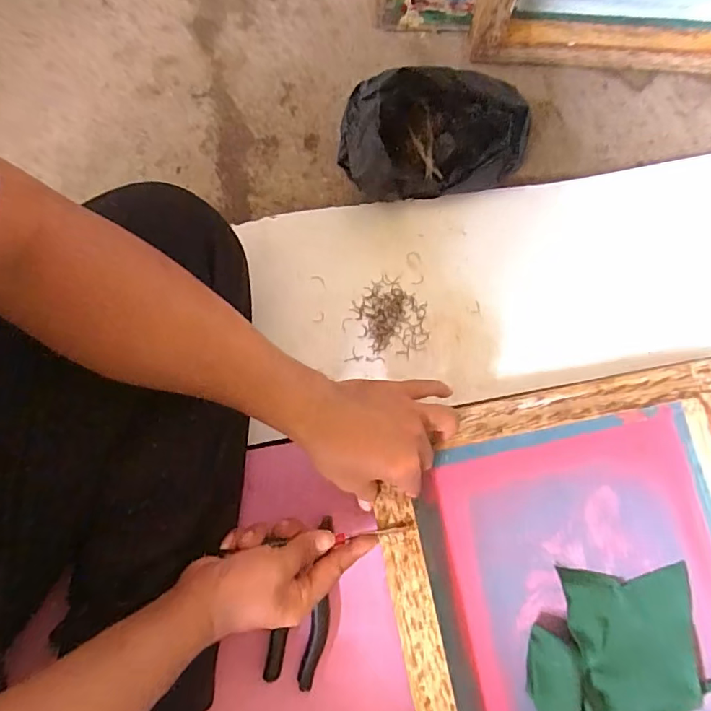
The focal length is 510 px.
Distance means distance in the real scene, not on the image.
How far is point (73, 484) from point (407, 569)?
307 mm

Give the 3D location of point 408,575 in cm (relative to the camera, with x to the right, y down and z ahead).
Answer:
(4.9, 19.9, 48.5)

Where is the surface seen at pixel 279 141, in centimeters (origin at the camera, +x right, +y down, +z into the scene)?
(-9.2, -26.3, 59.9)

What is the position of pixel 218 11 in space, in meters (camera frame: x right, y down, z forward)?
(-0.174, -0.436, 0.607)

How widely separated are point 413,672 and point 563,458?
24.4 cm

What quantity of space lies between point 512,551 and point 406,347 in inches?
8.96

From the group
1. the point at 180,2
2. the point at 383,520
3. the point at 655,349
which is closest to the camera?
the point at 383,520

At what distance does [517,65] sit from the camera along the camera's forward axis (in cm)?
59.1

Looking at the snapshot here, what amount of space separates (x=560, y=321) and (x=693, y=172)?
0.232 metres

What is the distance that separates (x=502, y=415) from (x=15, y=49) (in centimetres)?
70.8

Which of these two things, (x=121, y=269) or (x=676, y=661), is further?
(x=676, y=661)

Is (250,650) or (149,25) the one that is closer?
(250,650)

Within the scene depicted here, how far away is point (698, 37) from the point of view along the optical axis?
54.6 cm

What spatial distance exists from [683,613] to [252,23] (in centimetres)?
80.9

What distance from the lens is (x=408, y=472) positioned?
1.401 feet

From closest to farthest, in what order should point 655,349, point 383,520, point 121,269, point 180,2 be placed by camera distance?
1. point 121,269
2. point 383,520
3. point 655,349
4. point 180,2

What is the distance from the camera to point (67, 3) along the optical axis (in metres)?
0.594

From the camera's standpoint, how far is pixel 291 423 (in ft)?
1.353

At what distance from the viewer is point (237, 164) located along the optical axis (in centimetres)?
58.7

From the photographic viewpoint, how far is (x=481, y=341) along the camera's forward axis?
0.548 meters

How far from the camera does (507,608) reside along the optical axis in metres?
0.516

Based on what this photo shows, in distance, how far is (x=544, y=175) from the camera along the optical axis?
1.917 ft
